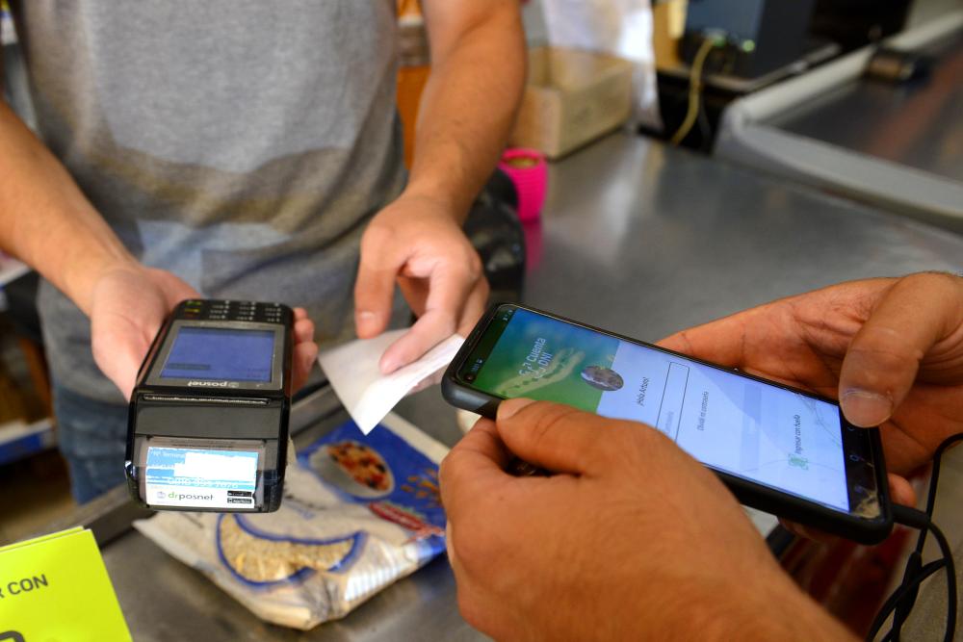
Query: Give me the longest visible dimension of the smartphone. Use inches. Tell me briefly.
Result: The longest visible dimension of the smartphone is 6.6 inches.
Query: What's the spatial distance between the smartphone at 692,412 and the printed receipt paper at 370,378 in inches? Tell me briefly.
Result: Straight-line distance, the smartphone at 692,412 to the printed receipt paper at 370,378: 6.0 inches.
